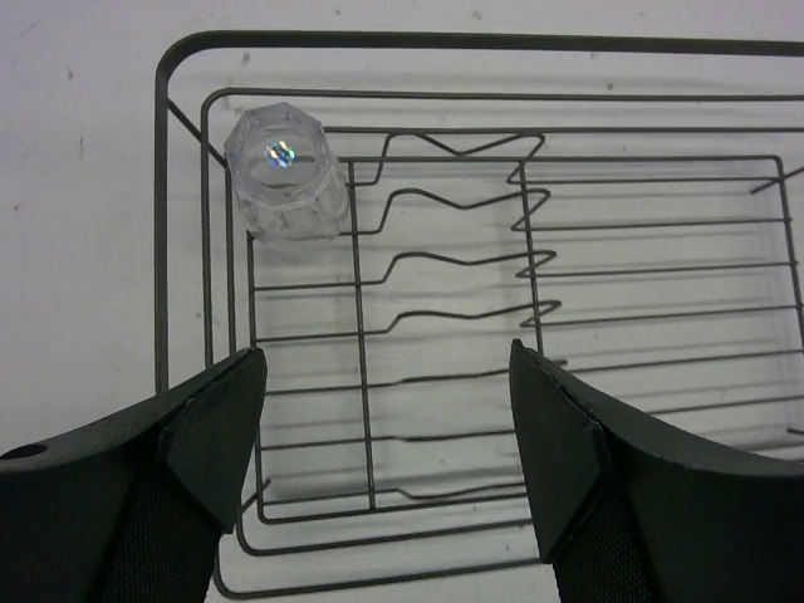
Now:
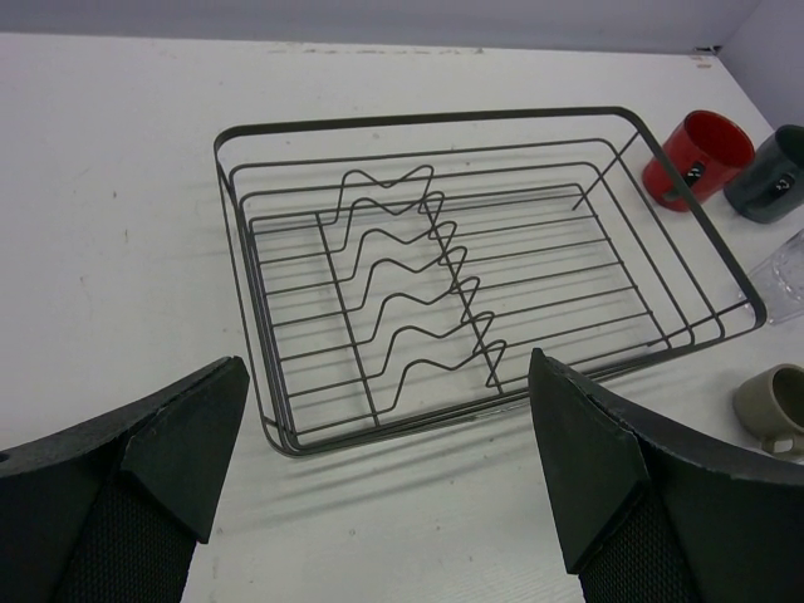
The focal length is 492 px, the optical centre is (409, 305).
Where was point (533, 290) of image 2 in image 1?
[646, 336]
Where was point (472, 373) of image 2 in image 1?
hidden
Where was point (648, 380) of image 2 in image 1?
hidden
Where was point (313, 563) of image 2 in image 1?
out of view
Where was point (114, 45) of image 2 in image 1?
out of view
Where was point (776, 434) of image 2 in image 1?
out of view
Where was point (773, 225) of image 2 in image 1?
out of view
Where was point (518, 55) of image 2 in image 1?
out of view
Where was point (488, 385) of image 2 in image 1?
hidden
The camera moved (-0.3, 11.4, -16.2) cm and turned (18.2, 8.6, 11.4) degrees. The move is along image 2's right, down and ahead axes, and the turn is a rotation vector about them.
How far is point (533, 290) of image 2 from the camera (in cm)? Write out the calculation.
Match in image 1: (646, 336)
Lens distortion: small
With the camera's turn undone = (646, 336) rotated by (-18.2, -8.6, -11.4) degrees = (588, 452)
Disparity in y = 452 - 290 = 162 px
Pixels from centre = 452 - 305 = 147 px
Depth = (focal length * move down - pixels from centre * move ahead) / disparity = (492 * 11.4 - 147 * (-16.2)) / 162 = (5608.8 - (-2381.4)) / 162 = 7990.2 / 162 = 49.3 cm
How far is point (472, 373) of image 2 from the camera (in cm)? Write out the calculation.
Match in image 1: hidden, so can't triangulate
Estimated depth ≈ 44.1 cm
